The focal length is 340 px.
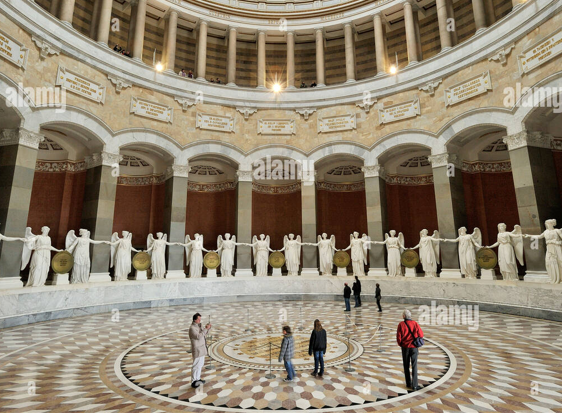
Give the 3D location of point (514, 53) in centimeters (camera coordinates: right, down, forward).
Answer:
(792, -520, 1134)

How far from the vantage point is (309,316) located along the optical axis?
9.39 metres

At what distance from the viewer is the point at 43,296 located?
8.94m

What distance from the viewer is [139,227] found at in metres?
16.3

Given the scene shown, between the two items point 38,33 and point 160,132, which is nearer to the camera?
point 38,33

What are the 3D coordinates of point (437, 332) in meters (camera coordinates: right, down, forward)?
(3.29, 2.65, 7.22)

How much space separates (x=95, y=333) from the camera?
24.4 feet

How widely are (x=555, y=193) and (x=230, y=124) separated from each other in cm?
1272

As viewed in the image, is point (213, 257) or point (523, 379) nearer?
point (523, 379)

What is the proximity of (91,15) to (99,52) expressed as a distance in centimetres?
414

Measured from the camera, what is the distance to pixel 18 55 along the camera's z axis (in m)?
10.4

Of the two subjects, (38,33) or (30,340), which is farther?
(38,33)

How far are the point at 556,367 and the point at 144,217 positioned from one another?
15614mm

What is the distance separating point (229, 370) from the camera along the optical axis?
16.8 feet

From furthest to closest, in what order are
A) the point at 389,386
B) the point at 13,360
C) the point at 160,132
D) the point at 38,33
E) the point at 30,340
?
the point at 160,132, the point at 38,33, the point at 30,340, the point at 13,360, the point at 389,386

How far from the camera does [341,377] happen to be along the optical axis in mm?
4742

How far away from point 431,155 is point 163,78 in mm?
11783

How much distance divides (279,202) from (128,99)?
27.5 feet

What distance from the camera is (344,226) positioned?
1784cm

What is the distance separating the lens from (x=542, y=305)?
8445 millimetres

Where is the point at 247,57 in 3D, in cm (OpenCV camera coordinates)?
(-191, -852, 1920)

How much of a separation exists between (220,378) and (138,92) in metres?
12.7

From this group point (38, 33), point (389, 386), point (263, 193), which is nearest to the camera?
point (389, 386)
